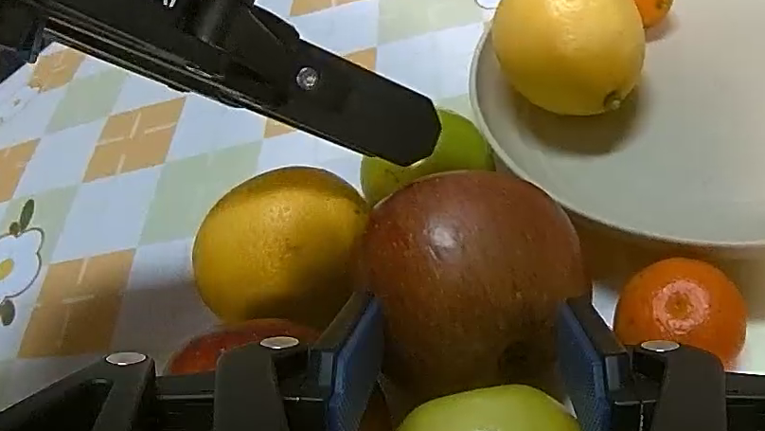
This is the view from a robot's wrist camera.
Suppose scene points in front of the lens get negative z values. Which object's z is the maximum of the two, the yellow fruit near (569, 36) or the brown fruit near (469, 258)?
A: the brown fruit B: the yellow fruit
A: the brown fruit
Which thirds line could the beige plate near (732, 147) reach without crossing the centre of the frame: left or right?
A: right B: left
A: right
Would the yellow fruit near (569, 36) appear on the left or right if this photo were shown mirrored?
A: right B: left
B: left
Which side edge of the image, right or left, would the beige plate near (732, 147) reach if pushed sideways along the longest route out?
A: right B: left
B: left
Rebuilding this photo as paper cutout layers, should the brown fruit near (469, 258) be placed behind the yellow fruit near (569, 36)?
A: no B: yes
A: no
